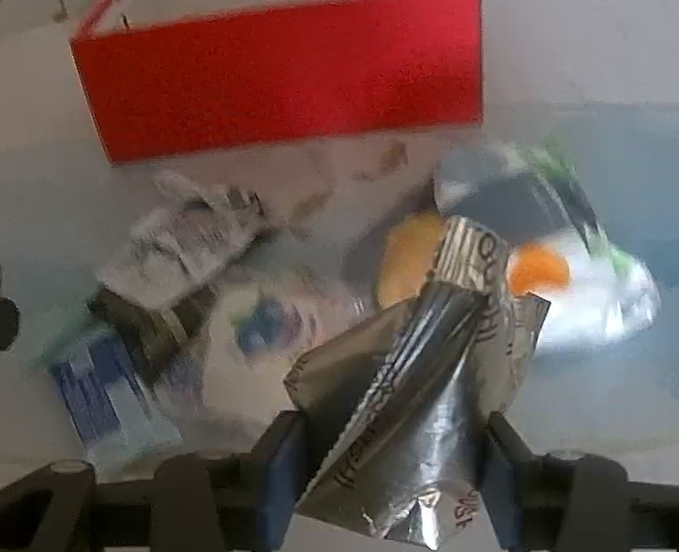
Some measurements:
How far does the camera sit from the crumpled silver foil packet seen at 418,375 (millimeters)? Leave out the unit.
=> 115
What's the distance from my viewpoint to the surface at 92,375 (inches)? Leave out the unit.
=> 12
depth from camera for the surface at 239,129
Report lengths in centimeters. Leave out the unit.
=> 45
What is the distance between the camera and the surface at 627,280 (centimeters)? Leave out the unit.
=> 27
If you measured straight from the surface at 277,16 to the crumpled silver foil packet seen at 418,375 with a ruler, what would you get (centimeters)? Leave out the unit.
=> 33
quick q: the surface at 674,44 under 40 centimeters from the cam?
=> No
